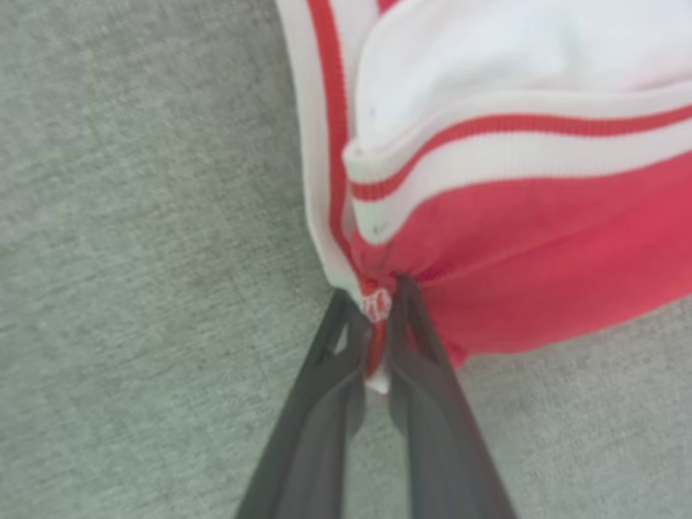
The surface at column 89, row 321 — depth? 97 millimetres
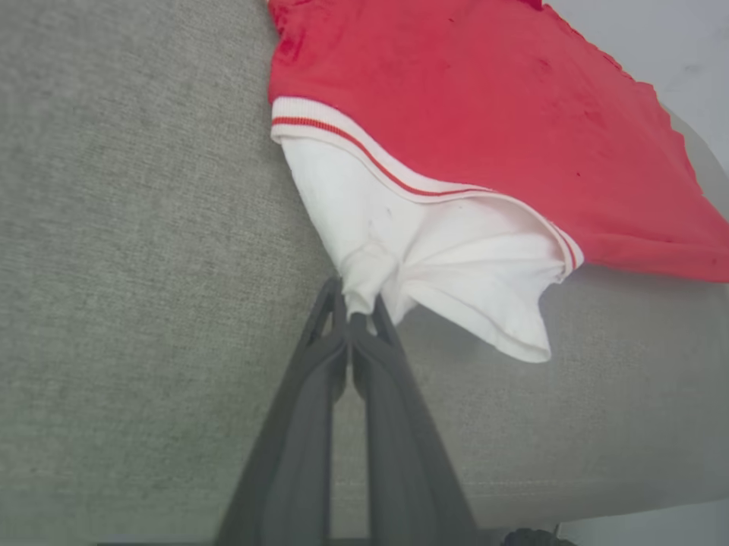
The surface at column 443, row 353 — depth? 178 millimetres
